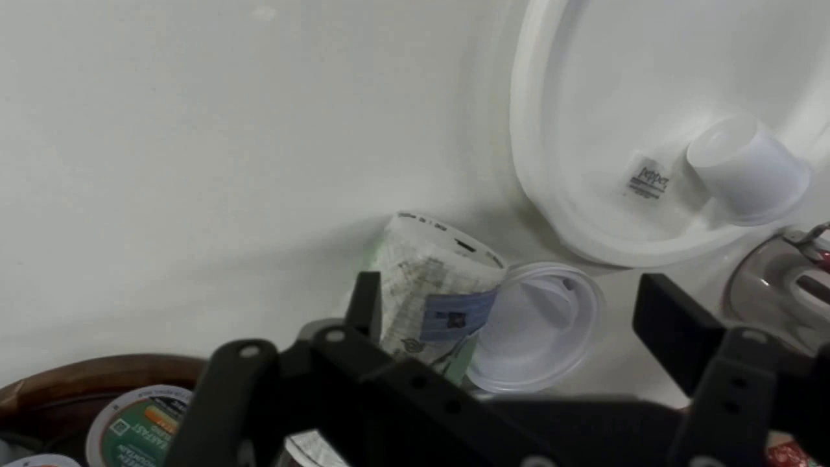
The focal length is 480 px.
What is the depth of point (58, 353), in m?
0.233
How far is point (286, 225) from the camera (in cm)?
23.3
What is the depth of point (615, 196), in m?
0.271
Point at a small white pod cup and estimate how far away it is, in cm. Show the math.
Pixel: (749, 168)
Edge pixels: (720, 122), (782, 216)
Size in the image = √((782 - 720)² + (216 - 122)²) = 113 px
Real size ≈ 5.9 cm
Distance = focal length × real size / size in the image = 480 × 5.9 / 113 = 25.1 cm
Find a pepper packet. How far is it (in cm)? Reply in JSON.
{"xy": [648, 176], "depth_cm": 27.2}
